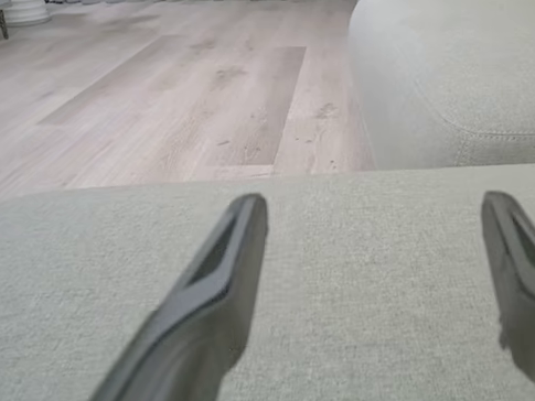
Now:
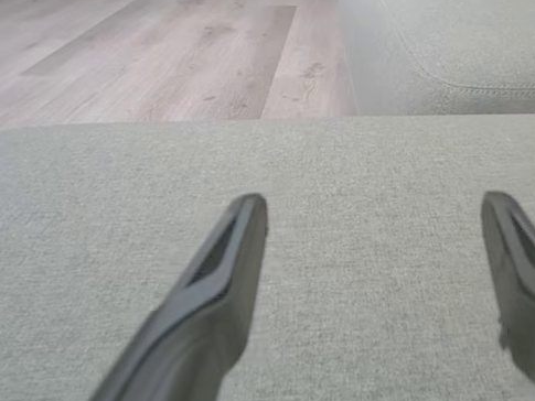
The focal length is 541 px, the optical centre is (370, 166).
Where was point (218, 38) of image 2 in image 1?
[230, 81]
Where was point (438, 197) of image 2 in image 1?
[474, 263]
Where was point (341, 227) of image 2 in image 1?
[378, 299]
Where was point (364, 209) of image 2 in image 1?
[400, 278]
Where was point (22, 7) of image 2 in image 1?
[38, 55]
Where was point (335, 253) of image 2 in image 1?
[375, 330]
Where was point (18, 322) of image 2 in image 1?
out of view
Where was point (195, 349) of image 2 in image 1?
on the gripper
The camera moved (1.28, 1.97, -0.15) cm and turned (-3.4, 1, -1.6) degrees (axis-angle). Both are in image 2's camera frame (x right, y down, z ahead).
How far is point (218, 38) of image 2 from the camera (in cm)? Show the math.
Same point in image 1: (230, 81)
Lens distortion: small
Corrected for the turn = (230, 81) rotated by (3.4, -1, 1.6) degrees = (221, 43)
Disparity in y = 43 - 38 = 5 px, too small to triangulate
Depth ≈ 187.1 cm
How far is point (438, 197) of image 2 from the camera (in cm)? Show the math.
Same point in image 1: (474, 263)
Lens distortion: small
Corrected for the turn = (474, 263) rotated by (3.4, -1, 1.6) degrees = (461, 233)
Disparity in y = 233 - 197 = 36 px
Pixels from centre = 233 - 166 = 67 px
Depth = (focal length × move down - pixels from centre × move ahead) / disparity = (541 × 1.97 - 67 × (-0.15)) / 36 = (1065.77 - (-10.05)) / 36 = 1075.82 / 36 = 29.9 cm
